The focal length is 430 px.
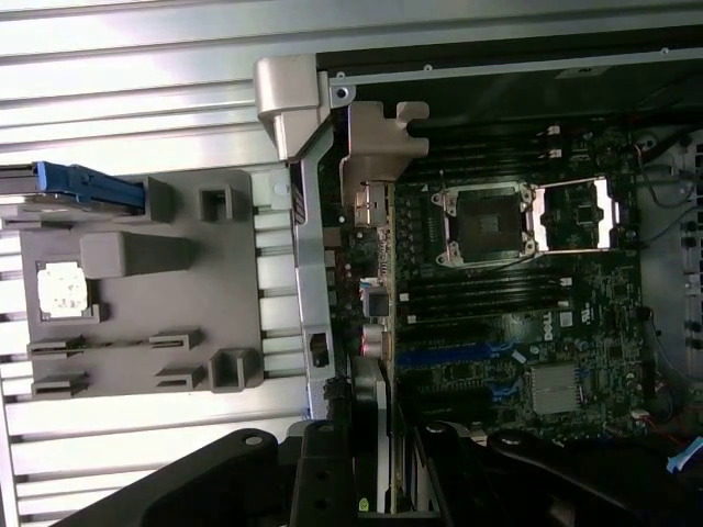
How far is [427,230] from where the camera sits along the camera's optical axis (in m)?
0.394

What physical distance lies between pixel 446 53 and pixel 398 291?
0.662 feet

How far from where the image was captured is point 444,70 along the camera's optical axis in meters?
0.243

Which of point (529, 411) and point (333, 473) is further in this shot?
point (529, 411)

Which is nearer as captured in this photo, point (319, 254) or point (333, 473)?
point (333, 473)

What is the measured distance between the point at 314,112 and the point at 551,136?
241 millimetres

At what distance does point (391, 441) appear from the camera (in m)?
0.135

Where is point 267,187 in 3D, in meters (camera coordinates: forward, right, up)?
(0.409, -0.078, 0.077)

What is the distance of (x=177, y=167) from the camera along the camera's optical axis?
0.407 metres

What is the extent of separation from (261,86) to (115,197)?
15.5 cm

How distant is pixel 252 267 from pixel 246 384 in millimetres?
112

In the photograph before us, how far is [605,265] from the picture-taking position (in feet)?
1.319

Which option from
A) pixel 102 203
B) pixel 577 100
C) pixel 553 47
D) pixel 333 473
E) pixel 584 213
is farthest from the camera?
pixel 584 213

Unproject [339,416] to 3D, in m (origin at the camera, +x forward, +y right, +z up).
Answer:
(0.121, -0.003, -0.041)

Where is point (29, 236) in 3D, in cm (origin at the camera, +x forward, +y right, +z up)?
(39.9, -29.9, 3.0)

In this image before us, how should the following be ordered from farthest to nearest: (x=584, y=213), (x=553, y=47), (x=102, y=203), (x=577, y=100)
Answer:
(x=584, y=213), (x=577, y=100), (x=102, y=203), (x=553, y=47)

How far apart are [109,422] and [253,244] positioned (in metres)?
0.225

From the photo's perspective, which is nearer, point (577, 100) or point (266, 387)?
point (577, 100)

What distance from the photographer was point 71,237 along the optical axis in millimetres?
400

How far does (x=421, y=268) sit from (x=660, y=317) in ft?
0.808

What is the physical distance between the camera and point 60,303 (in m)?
0.389

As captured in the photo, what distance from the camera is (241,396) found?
0.418m

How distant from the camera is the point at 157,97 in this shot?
1.323 feet
